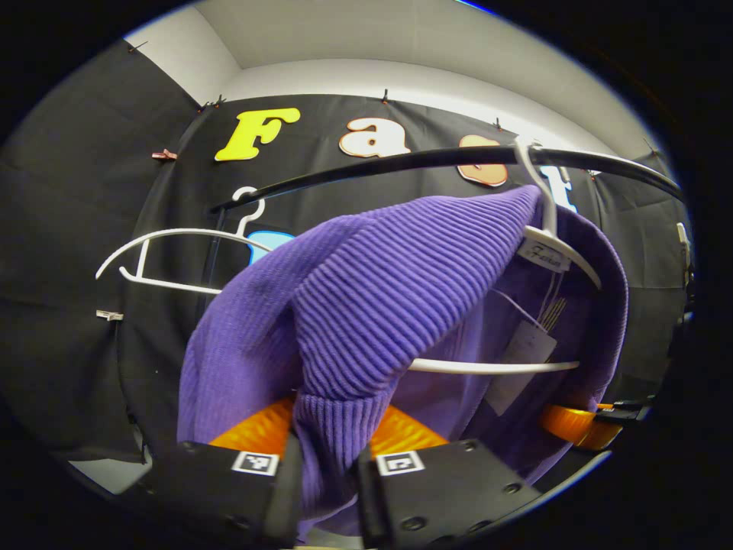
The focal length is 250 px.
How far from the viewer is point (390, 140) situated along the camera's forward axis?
717mm

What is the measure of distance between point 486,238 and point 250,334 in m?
0.100

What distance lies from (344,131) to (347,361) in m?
0.883

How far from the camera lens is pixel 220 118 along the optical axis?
2.409 ft

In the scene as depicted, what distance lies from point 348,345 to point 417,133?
91.1 cm

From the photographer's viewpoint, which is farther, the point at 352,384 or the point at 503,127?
the point at 503,127

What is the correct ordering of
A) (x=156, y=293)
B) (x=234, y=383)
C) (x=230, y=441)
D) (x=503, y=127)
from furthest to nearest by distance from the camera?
(x=503, y=127) → (x=156, y=293) → (x=234, y=383) → (x=230, y=441)

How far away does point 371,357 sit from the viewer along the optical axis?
0.069 meters

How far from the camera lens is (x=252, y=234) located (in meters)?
0.645

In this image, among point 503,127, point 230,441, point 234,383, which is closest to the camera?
point 230,441

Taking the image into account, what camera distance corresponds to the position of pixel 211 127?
72.2cm

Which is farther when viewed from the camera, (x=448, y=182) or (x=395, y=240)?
(x=448, y=182)

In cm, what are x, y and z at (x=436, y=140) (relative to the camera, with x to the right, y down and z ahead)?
(26.9, -53.9, 72.6)

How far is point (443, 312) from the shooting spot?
72 millimetres

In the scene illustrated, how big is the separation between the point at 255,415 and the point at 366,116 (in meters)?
0.993

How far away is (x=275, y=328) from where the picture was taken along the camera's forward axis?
0.291 feet

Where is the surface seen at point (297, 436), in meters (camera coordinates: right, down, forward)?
(-0.025, 0.075, 0.076)

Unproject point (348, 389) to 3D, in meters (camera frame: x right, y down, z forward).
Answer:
(-0.004, 0.040, 0.068)

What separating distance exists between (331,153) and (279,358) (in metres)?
0.780

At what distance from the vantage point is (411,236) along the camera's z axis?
0.281 ft

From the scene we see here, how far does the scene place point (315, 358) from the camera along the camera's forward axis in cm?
7.4

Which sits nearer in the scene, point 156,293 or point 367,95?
point 156,293
